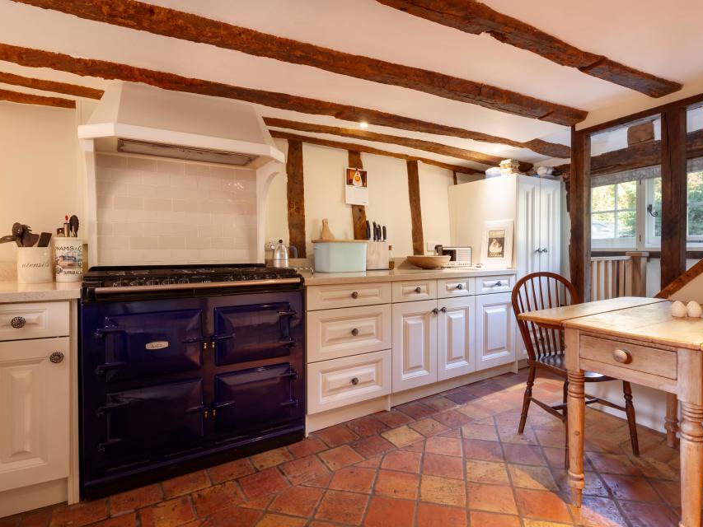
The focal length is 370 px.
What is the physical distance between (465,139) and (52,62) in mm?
2762

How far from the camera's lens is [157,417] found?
5.78 feet

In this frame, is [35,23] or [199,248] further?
[199,248]

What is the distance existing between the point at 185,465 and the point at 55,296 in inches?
39.1

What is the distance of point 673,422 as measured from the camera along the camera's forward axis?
2.02 meters

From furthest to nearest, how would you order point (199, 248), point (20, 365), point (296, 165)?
point (296, 165) > point (199, 248) > point (20, 365)

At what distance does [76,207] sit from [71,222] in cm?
30

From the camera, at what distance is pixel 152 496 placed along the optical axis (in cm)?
170

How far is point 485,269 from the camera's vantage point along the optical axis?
3339 mm

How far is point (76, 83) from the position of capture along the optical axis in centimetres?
205

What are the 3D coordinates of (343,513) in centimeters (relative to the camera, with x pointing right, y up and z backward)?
(-3, -104, -156)

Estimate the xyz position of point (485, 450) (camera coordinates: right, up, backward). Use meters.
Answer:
(0.73, -1.02, -2.04)

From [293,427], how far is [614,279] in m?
3.76

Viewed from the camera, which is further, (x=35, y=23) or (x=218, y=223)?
(x=218, y=223)

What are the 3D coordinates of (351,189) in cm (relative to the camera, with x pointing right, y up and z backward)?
(0, 65, -328)

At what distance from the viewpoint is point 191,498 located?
1.68 meters

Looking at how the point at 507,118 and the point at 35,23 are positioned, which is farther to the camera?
the point at 507,118

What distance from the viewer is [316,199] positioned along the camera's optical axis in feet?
10.2

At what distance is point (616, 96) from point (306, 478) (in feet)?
9.78

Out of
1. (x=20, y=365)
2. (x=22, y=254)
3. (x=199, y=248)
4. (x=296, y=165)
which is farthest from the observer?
(x=296, y=165)

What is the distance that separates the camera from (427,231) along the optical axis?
3.76 metres

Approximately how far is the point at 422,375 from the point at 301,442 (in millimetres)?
971

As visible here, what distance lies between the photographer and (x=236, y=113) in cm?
222
